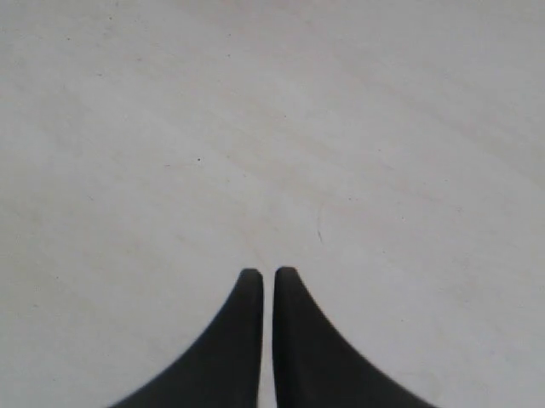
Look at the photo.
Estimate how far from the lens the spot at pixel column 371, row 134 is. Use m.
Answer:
about 0.287 meters
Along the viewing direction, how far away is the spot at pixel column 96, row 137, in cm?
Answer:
about 30.6 centimeters
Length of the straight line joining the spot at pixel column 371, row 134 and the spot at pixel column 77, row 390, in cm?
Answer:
about 26.1 centimeters
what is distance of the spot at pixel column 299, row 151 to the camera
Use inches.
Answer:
about 11.4 inches
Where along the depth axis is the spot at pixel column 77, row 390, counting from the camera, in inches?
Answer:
about 11.0 inches
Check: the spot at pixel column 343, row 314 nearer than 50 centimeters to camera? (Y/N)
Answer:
Y
